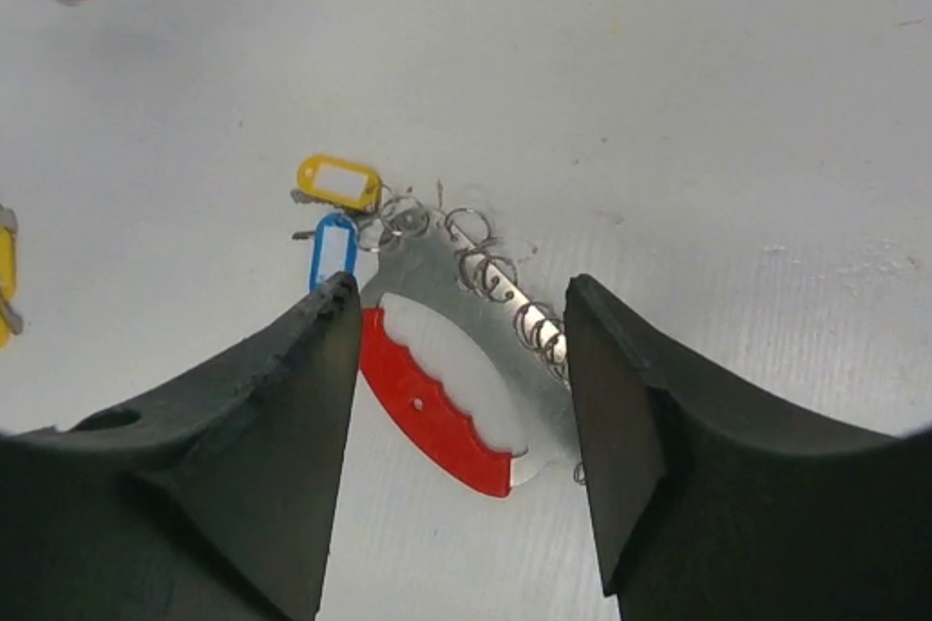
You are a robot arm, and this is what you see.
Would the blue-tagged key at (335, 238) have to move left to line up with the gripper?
No
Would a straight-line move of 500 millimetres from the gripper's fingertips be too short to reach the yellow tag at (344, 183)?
No
